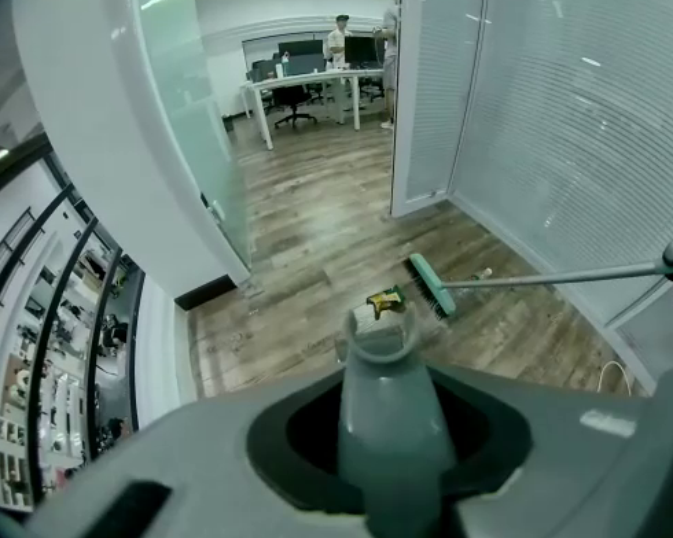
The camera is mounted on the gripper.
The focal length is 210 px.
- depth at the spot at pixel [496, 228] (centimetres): 99.3
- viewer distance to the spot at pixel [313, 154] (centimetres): 199.4
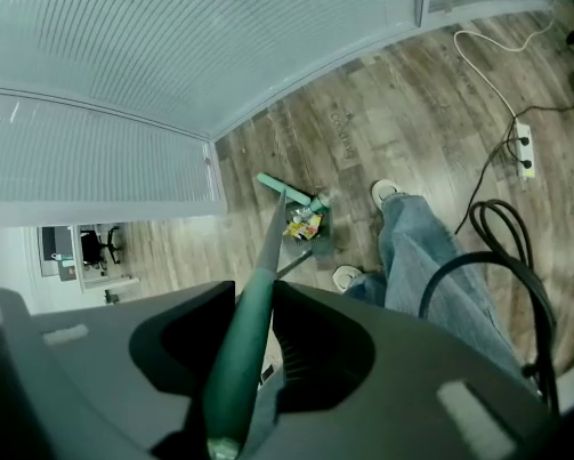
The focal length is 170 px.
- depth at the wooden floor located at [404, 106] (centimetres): 51.1
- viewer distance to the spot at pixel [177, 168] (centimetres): 69.0
